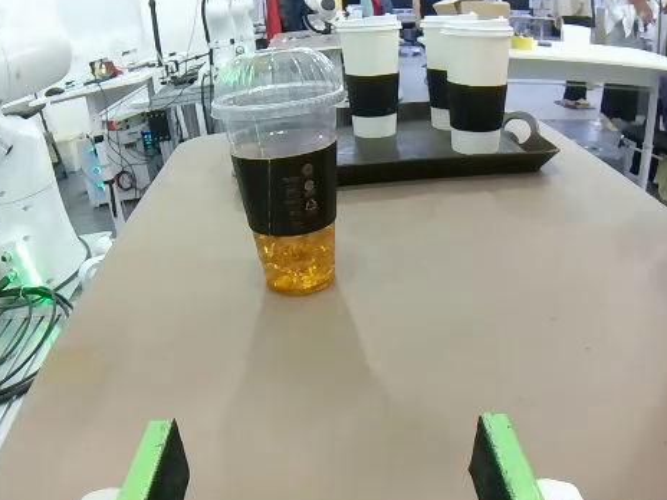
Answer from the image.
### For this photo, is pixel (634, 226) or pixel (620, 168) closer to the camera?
Pixel (634, 226)

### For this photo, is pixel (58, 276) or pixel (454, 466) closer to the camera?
Pixel (454, 466)

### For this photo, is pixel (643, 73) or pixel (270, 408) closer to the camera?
Pixel (270, 408)

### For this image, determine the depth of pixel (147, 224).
About 54.2 cm

